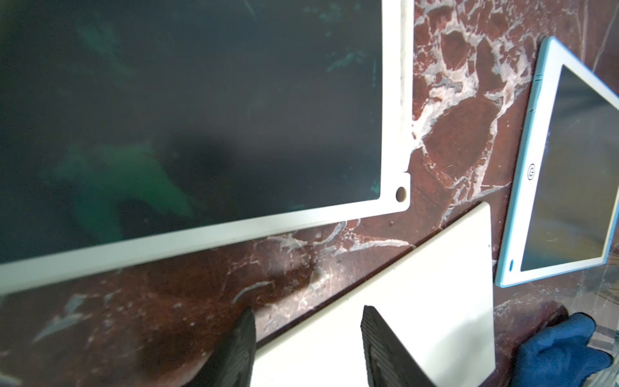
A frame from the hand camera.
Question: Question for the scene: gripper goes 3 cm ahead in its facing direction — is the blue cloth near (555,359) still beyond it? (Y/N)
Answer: Y

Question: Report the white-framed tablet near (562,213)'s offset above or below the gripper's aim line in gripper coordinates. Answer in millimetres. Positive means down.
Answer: 27

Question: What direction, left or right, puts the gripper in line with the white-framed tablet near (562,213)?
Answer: right

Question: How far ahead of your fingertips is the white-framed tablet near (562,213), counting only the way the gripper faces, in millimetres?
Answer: 123

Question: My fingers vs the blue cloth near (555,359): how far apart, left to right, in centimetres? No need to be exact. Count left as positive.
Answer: -25

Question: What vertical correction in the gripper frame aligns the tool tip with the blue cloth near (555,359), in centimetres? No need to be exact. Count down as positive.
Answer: 16

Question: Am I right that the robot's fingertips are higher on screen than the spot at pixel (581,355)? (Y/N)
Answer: Y

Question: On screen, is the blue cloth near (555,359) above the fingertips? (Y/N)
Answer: N

